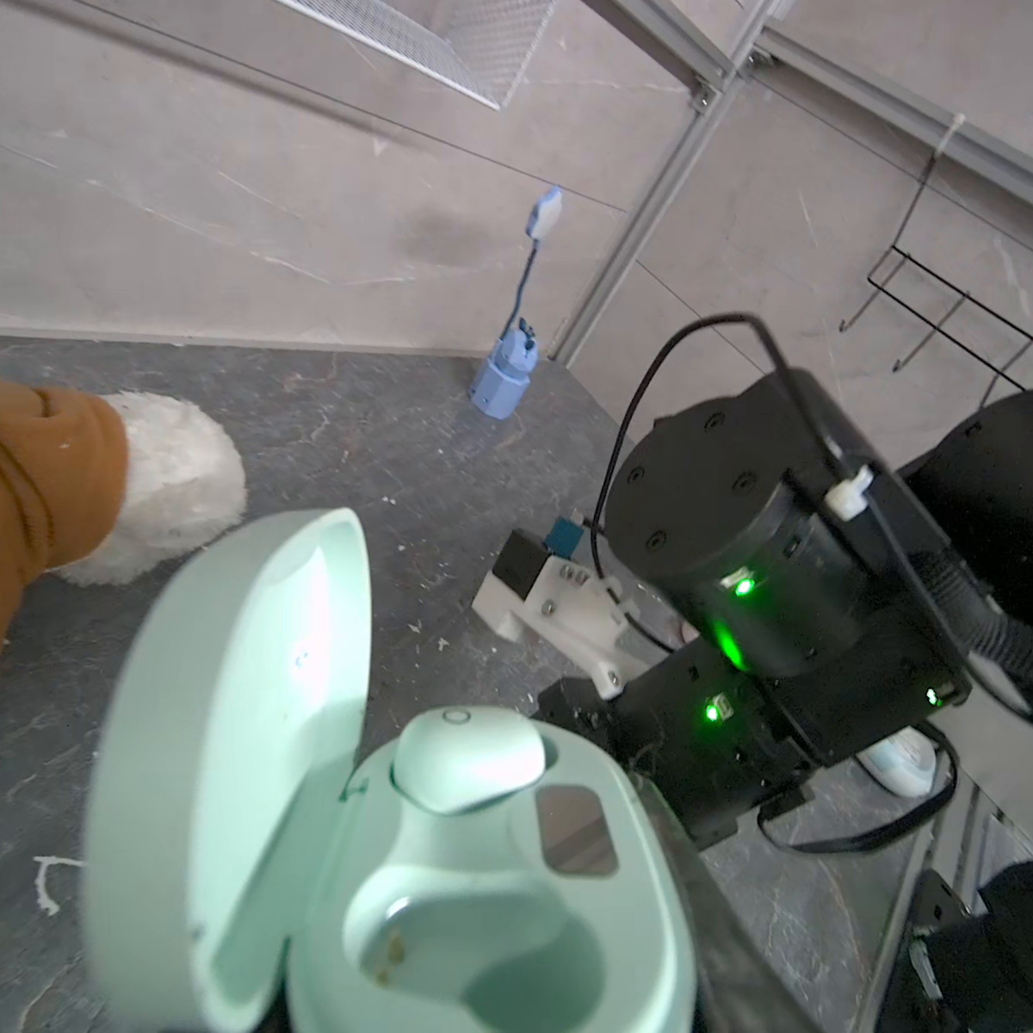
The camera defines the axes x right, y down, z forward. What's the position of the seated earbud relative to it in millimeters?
(-4, 33, 77)
